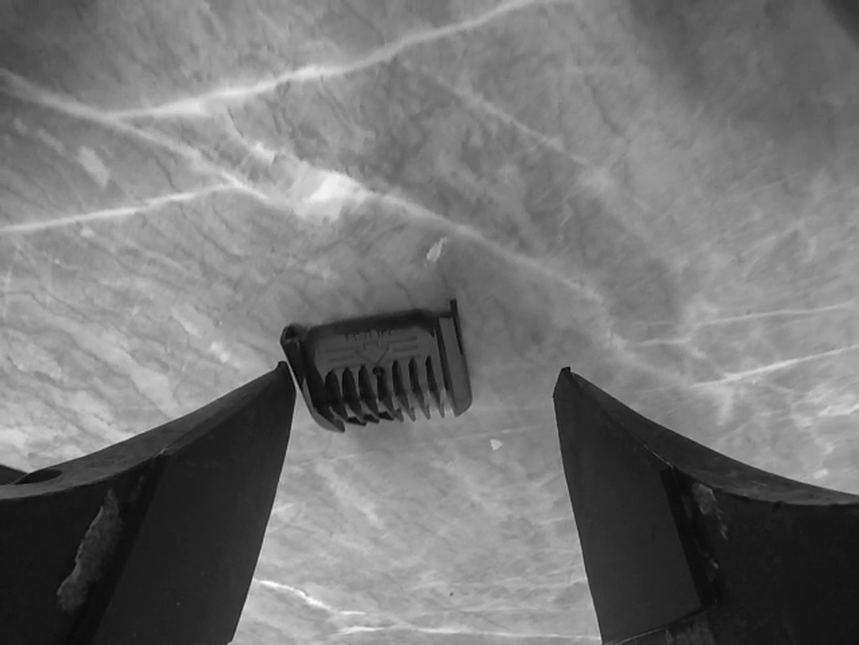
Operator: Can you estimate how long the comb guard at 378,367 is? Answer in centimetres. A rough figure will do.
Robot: 5 centimetres
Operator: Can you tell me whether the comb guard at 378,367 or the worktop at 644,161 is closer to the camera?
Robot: the worktop
